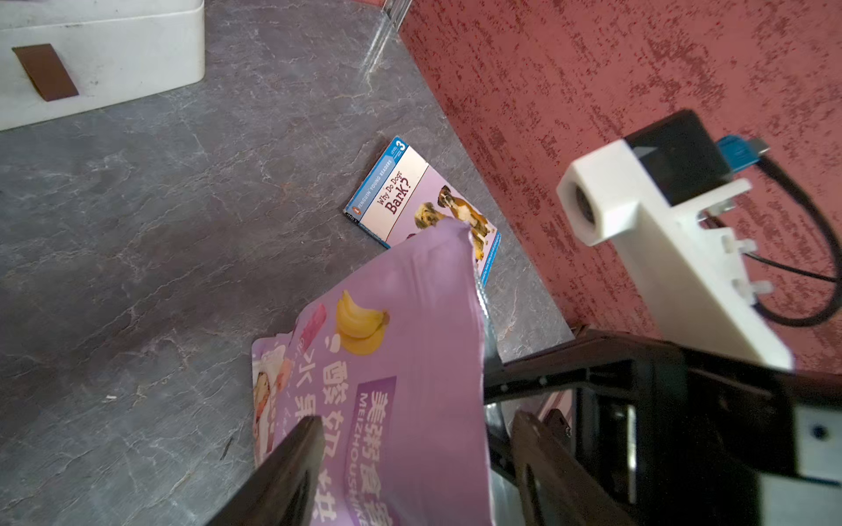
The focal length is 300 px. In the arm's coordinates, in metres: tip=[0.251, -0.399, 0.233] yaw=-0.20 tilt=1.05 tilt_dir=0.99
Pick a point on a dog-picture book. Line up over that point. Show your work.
Dog-picture book: at (404, 198)
Spot straight below the gripper: (281, 425)
Offset right in the picture ≈ 0.109 m
Offset up in the picture ≈ 0.267 m
Picture right, in the arm's axes = (cos(yaw), sin(yaw)) = (cos(-0.20), sin(-0.20)) = (0.980, -0.199)
Picture up, in the arm's axes = (-sin(yaw), cos(yaw)) = (0.199, 0.980)
Move = offset right · picture right + offset up · picture up = 0.109 · (0.980, -0.199) + 0.267 · (0.199, 0.980) = (0.160, 0.240) m
New position = tip + move = (0.251, -0.399) + (0.160, 0.240) = (0.411, -0.159) m
Distance to move = √(0.160² + 0.240²) = 0.288 m
Lined up to begin with (within 0.02 m)? 0.288 ≥ 0.02, so no
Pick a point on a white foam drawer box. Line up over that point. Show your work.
White foam drawer box: at (130, 46)
Spot straight below the gripper: (281, 425)
Offset right in the picture ≈ -0.184 m
Offset up in the picture ≈ 0.267 m
Picture right, in the arm's axes = (cos(yaw), sin(yaw)) = (cos(-0.20), sin(-0.20)) = (0.980, -0.199)
Picture up, in the arm's axes = (-sin(yaw), cos(yaw)) = (0.199, 0.980)
Move = offset right · picture right + offset up · picture up = -0.184 · (0.980, -0.199) + 0.267 · (0.199, 0.980) = (-0.127, 0.298) m
New position = tip + move = (0.251, -0.399) + (-0.127, 0.298) = (0.124, -0.101) m
Distance to move = √((-0.127)² + 0.298²) = 0.324 m
Lined up to begin with (within 0.02 m)? 0.324 ≥ 0.02, so no
